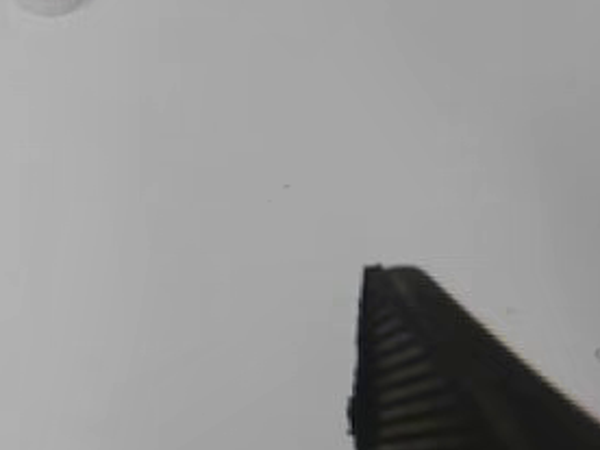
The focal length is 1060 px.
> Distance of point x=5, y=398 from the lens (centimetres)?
37.1 centimetres.
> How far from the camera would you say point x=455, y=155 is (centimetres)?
46.1 centimetres.
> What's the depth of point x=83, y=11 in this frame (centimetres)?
47.0 centimetres.
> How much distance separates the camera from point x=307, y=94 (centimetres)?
46.5 centimetres.
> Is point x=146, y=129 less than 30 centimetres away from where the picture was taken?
No.
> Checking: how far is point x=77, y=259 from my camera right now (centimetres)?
40.3 centimetres.
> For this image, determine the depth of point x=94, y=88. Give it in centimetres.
44.8 centimetres.
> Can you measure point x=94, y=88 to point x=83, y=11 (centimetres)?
4.5 centimetres.
